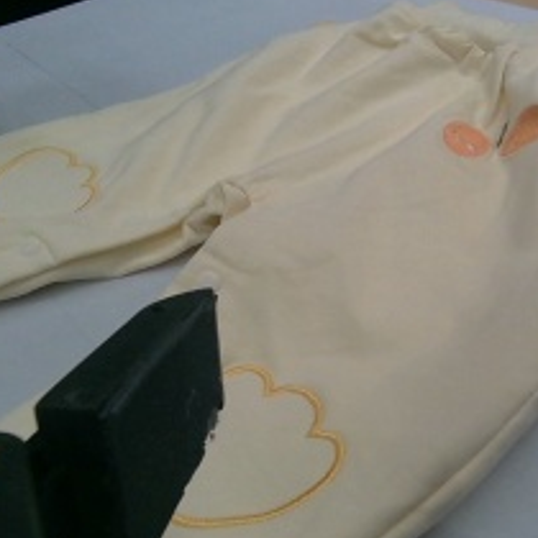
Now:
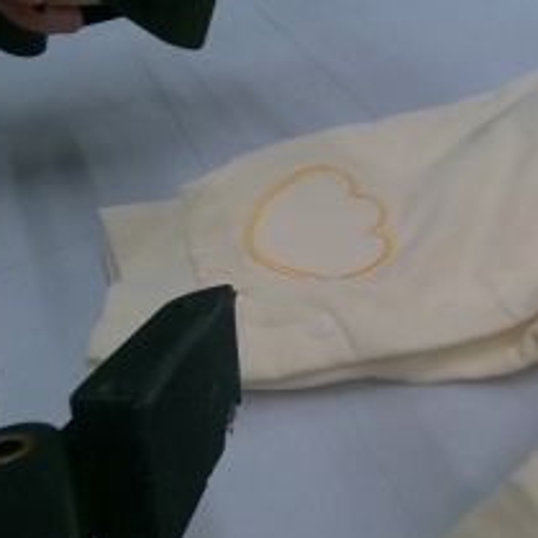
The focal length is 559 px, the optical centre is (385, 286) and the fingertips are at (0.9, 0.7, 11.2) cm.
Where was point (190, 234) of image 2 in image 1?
out of view
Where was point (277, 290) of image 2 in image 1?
out of view
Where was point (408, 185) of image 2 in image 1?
[117, 152]
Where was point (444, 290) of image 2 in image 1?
[130, 211]
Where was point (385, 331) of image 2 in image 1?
[79, 241]
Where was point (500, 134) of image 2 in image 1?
[187, 108]
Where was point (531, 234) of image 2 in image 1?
[202, 166]
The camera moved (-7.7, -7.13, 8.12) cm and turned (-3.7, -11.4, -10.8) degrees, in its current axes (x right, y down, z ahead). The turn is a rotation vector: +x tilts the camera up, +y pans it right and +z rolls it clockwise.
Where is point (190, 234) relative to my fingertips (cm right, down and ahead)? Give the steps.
In image 1: out of view, so can't triangulate
Depth ≈ 21.6 cm
Right of the camera = (x − centre x) × depth / focal length = (190 − 385) × 21.6 / 559 = -7.5 cm
Down from the camera = (y − centre y) × depth / focal length = (234 − 286) × 21.6 / 559 = -2.0 cm
Offset = (right, down, depth) − fingertips = (-7.5, -2.0, 21.6) − (0.9, 0.7, 11.2) = (-8.4, -2.7, 10.4) cm
Between the fingers? no
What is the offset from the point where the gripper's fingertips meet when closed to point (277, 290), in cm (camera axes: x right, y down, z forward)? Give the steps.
In image 1: out of view, so can't triangulate
Depth ≈ 19.6 cm
Right of the camera = (x − centre x) × depth / focal length = (277 − 385) × 19.6 / 559 = -3.8 cm
Down from the camera = (y − centre y) × depth / focal length = (290 − 286) × 19.6 / 559 = 0.1 cm
Offset = (right, down, depth) − fingertips = (-3.8, 0.1, 19.6) − (0.9, 0.7, 11.2) = (-4.7, -0.6, 8.4) cm
Between the fingers? no
